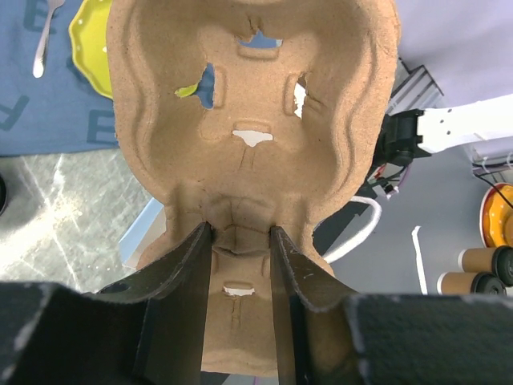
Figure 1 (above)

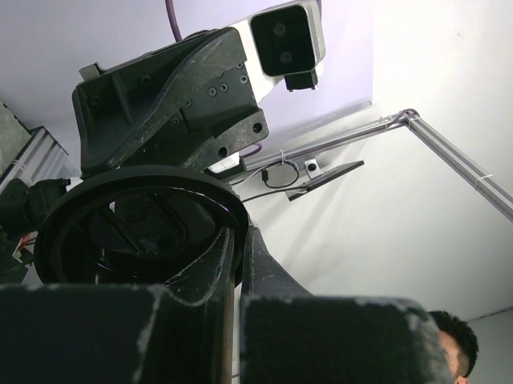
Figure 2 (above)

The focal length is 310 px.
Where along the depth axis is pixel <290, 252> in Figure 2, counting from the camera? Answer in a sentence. Along the camera's viewing axis, pixel <290, 252> in Figure 2 is 147.6 cm out.
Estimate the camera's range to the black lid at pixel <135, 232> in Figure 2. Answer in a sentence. The z-distance from the camera to the black lid at pixel <135, 232> in Figure 2 is 14.4 cm.
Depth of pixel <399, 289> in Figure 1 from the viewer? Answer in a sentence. The depth at pixel <399, 289> in Figure 1 is 65.9 cm.
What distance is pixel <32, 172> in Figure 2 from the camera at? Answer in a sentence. Pixel <32, 172> in Figure 2 is at a depth of 68.2 cm.
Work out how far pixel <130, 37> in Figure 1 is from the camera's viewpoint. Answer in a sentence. The z-distance from the camera to pixel <130, 37> in Figure 1 is 11.2 cm.
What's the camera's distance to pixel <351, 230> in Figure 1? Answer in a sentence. From where the picture was taken, pixel <351, 230> in Figure 1 is about 62.9 cm away.
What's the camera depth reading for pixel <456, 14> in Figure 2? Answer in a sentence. From where the picture was taken, pixel <456, 14> in Figure 2 is about 91.9 cm away.
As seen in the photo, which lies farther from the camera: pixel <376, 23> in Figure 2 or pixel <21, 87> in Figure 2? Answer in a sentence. Between pixel <376, 23> in Figure 2 and pixel <21, 87> in Figure 2, the one lying at greater depth is pixel <376, 23> in Figure 2.
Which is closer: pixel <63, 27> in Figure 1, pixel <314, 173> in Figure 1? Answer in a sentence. Between pixel <63, 27> in Figure 1 and pixel <314, 173> in Figure 1, the one closer to the camera is pixel <314, 173> in Figure 1.
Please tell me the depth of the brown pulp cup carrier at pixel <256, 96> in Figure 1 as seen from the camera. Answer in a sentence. Measured from the camera, the brown pulp cup carrier at pixel <256, 96> in Figure 1 is 15.3 cm away.
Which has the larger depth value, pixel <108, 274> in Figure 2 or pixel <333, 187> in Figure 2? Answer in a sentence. Of the pair pixel <108, 274> in Figure 2 and pixel <333, 187> in Figure 2, the one farther out is pixel <333, 187> in Figure 2.
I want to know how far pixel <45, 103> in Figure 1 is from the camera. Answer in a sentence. Measured from the camera, pixel <45, 103> in Figure 1 is 44.0 cm away.
